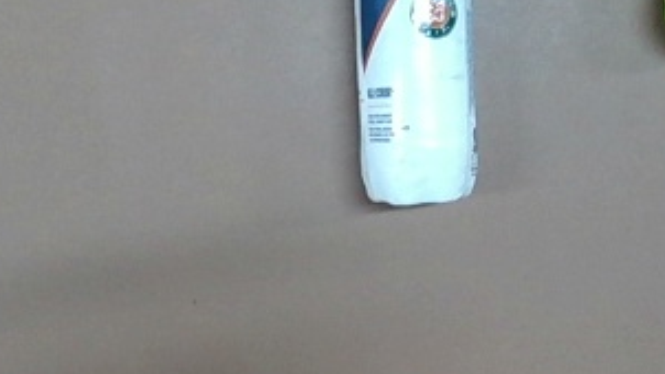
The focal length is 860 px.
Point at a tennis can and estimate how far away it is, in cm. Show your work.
Position in the image: (415, 27)
Edges: (355, 28), (470, 24)
Apparent size = √((470 - 355)² + (28 - 24)²) = 115 px
True size ≈ 6.9 cm
Distance from the camera = focal length × true size / apparent size = 860 × 6.9 / 115 = 51.6 cm
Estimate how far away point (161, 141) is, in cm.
59.7
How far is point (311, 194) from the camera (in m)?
0.601
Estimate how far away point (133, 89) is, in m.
0.591
